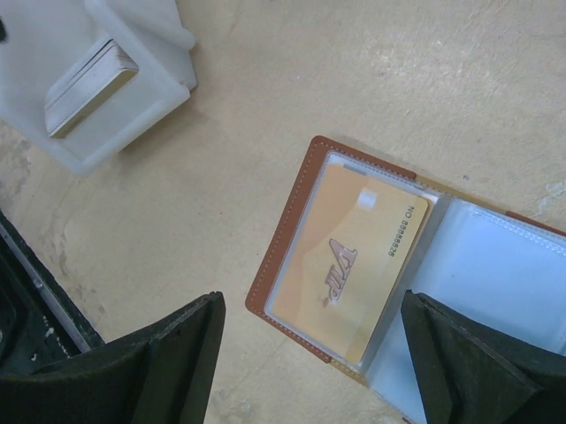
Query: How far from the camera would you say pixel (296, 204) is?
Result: 20.4 centimetres
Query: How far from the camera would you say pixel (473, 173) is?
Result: 16.8 centimetres
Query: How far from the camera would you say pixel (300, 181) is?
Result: 20.4 centimetres
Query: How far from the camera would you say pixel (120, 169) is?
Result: 32.3 centimetres
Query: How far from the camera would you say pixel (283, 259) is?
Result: 20.5 centimetres
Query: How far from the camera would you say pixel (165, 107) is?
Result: 25.1 centimetres
